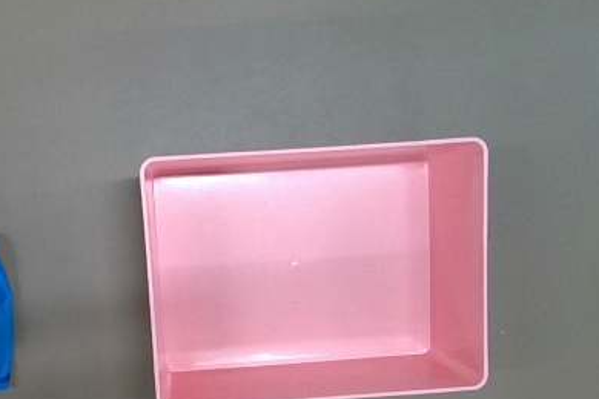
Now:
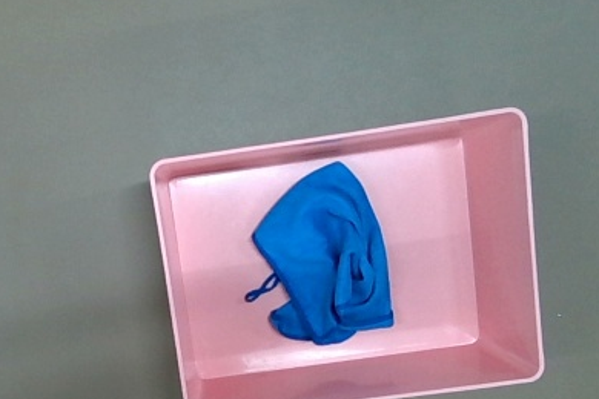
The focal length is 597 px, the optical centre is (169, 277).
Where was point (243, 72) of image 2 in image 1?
[231, 82]
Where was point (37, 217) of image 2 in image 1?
[22, 203]
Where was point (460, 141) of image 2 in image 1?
[425, 165]
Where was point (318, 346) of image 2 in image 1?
[282, 346]
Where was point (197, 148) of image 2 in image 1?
[182, 150]
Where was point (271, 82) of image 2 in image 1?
[257, 93]
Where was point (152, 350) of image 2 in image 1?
[125, 341]
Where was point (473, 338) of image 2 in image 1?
[425, 348]
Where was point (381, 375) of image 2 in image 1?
[340, 376]
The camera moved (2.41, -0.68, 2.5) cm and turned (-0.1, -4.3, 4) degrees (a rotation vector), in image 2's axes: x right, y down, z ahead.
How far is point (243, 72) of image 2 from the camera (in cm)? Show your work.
Match in image 1: (231, 82)
Lens distortion: small
With the camera's turn undone = (231, 82) rotated by (0.1, 4.3, -4) degrees = (263, 73)
Disparity in x = 263 − 243 = 20 px
Pixels from centre = 263 − 169 = 94 px
Depth = (focal length × move right − pixels from centre × move ahead) / disparity = (597 × 2.41 − 94 × 2.5) / 20 = (1438.77 − 235) / 20 = 1203.77 / 20 = 60.2 cm
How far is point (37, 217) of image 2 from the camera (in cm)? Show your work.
Match in image 1: (22, 203)
Lens distortion: small
With the camera's turn undone = (22, 203) rotated by (0.1, 4.3, -4) degrees = (64, 212)
Disparity in x = 64 − 37 = 27 px
Pixels from centre = 64 − 169 = -105 px
Depth = (focal length × move right − pixels from centre × move ahead) / disparity = (597 × 2.41 − (-105) × 2.5) / 27 = (1438.77 − (-262.5)) / 27 = 1701.27 / 27 = 63.0 cm
